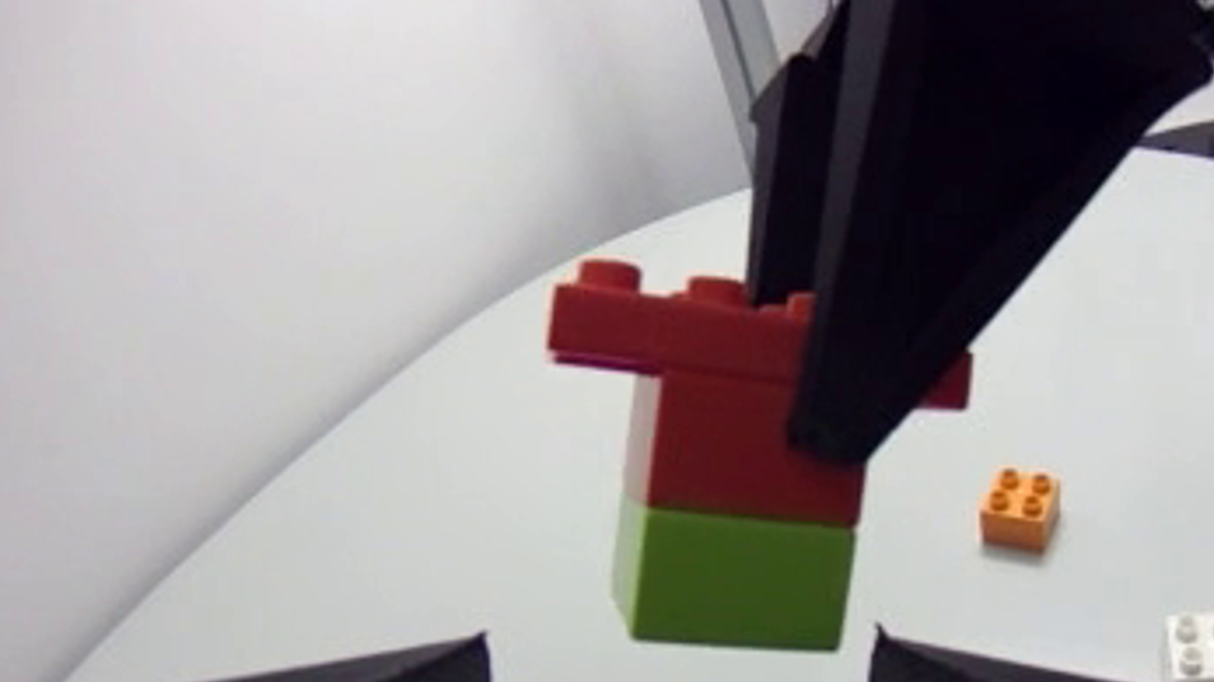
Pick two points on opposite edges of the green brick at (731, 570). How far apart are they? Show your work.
Real span: about 1.8 cm
Edges: (721, 643), (739, 518)
Span in pixels = sqrt((739 - 721)^2 + (643 - 518)^2) = 126 px
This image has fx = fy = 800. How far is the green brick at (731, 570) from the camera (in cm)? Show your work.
Distance = focal length * real span / span in pixels = 800 * 1.8 / 126 = 11.4 cm
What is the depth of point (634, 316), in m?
0.11
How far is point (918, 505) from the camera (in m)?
0.39
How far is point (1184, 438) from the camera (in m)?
0.35
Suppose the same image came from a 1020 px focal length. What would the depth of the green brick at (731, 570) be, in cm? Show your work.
Distance = focal length * real span / span in pixels = 1020 * 1.8 / 126 = 14.6 cm
